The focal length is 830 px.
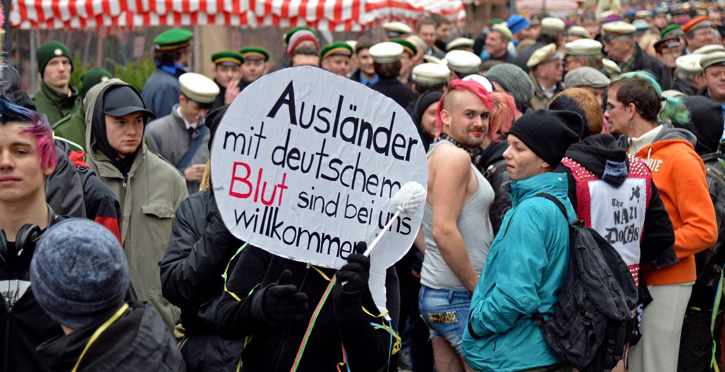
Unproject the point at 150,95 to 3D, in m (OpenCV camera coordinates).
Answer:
(-1.91, -0.81, 7.43)

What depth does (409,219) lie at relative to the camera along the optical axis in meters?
2.89

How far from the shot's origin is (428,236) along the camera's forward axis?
4.37 m

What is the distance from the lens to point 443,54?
11.9 meters

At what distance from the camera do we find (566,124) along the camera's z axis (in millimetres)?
3567

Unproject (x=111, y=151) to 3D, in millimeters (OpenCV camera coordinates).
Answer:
(-1348, -188, 4429)

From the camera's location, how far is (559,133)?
350 centimetres

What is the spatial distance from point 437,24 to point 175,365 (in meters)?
10.7

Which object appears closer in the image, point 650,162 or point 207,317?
point 207,317

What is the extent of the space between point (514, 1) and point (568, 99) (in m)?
27.3

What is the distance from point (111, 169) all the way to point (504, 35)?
25.3 ft

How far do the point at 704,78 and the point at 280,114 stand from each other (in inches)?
273

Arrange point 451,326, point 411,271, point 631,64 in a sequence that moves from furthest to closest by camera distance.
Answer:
point 631,64 > point 411,271 > point 451,326

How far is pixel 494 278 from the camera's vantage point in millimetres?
3420

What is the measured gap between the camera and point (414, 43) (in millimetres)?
9689

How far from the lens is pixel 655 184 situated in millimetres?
4408

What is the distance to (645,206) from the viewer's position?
4.09m

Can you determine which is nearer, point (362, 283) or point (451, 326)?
point (362, 283)

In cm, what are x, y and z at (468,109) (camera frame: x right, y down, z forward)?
(54, -39, 422)

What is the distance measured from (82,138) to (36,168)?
2.85m

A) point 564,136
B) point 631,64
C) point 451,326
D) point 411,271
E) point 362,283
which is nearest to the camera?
point 362,283

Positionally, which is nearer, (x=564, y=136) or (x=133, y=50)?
(x=564, y=136)

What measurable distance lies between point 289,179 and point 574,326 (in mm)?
1341
